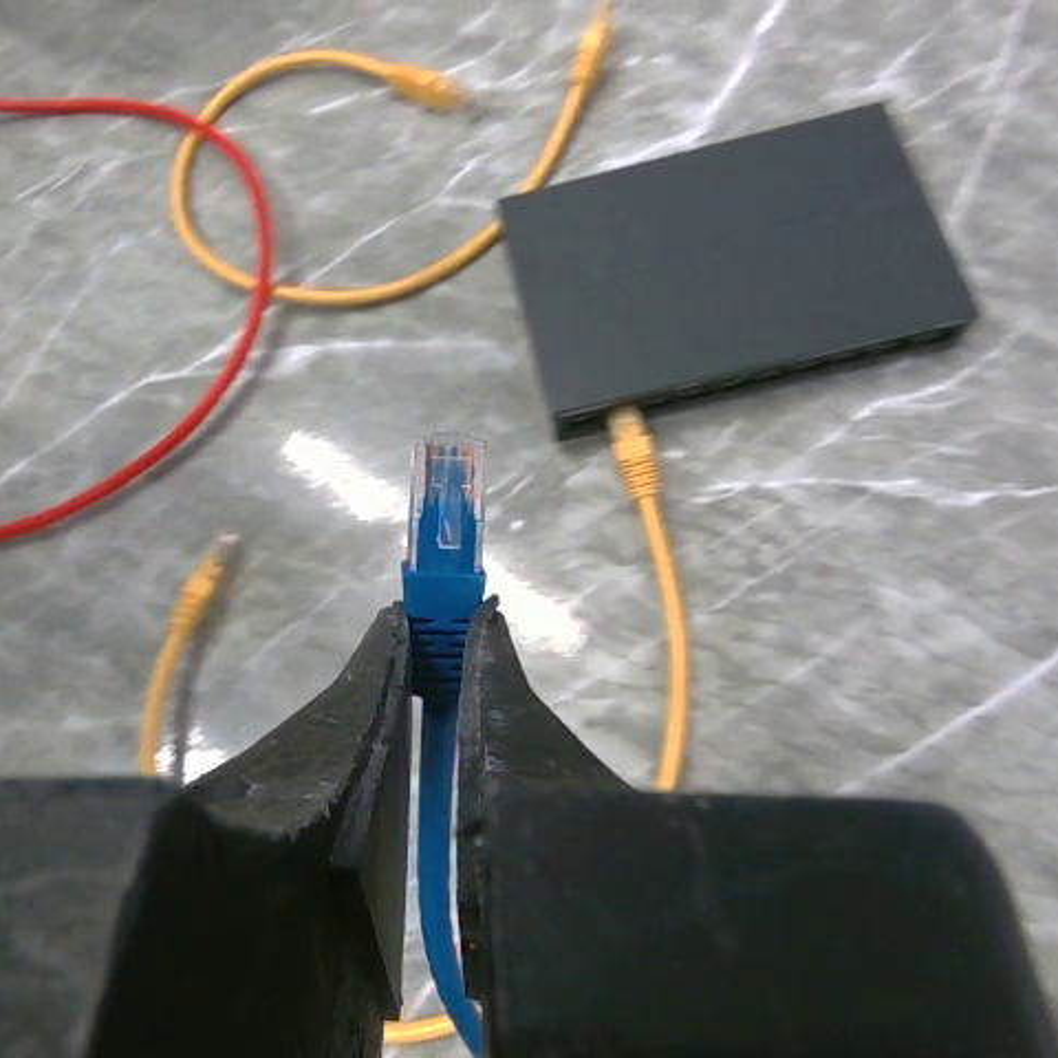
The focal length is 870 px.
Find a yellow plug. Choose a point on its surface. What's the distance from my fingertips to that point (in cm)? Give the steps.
Where the fingertips would meet: at (441, 632), depth ≈ 14.9 cm
Yellow plug: at (424, 87), depth ≈ 39.0 cm
Ahead = object depth - fingertip depth = 39.0 - 14.9 = 24.1 cm
Right of the fingertips ≈ -1.7 cm
Down from the fingertips ≈ -21.6 cm
Straight-line distance = √(ahead² + right² + down²) = √(24.1² + (-1.7)² + (-21.6)²) = 32.4 cm
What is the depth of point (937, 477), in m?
0.315
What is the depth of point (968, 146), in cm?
35.5
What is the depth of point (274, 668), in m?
0.326
